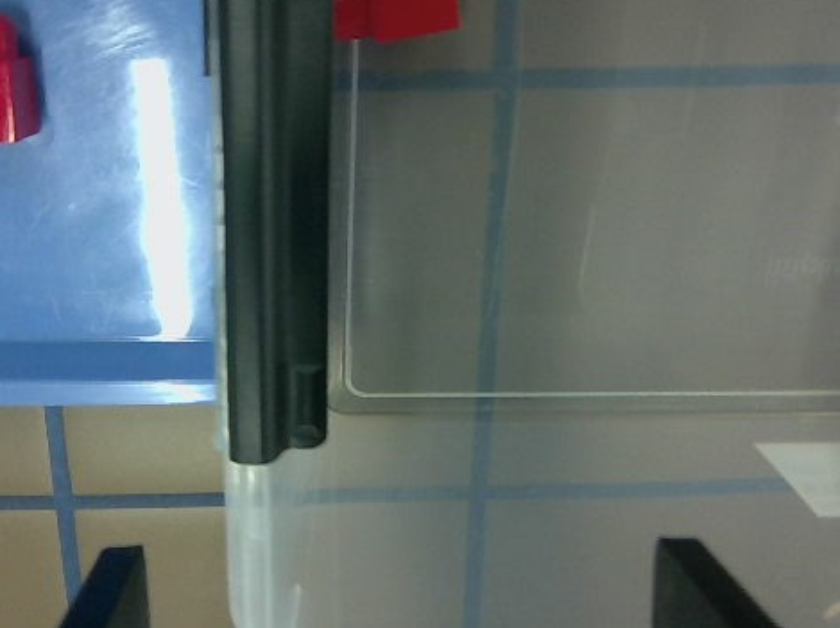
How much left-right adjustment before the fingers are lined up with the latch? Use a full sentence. Measured left/right from the fingertips, the latch sits 3.0 cm to the left.
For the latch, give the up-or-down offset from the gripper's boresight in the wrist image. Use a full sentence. Measured in the wrist cam image, the latch's vertical distance from the end effector's aim line is 7.4 cm up.
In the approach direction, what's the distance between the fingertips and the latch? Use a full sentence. The approach-axis offset between the TCP and the latch is 9.4 cm.
